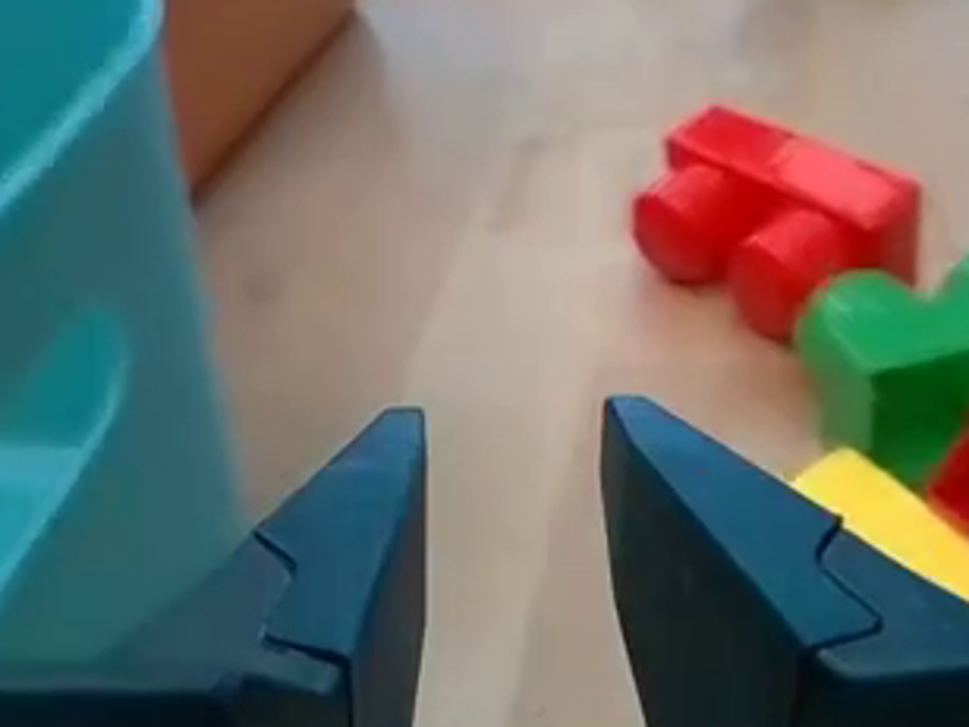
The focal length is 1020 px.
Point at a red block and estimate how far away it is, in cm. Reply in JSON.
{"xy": [766, 212], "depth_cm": 24.3}
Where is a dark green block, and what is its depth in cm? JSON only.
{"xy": [904, 354], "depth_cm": 18.5}
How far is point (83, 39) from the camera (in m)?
0.182
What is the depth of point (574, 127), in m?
0.335
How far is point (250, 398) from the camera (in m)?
0.259
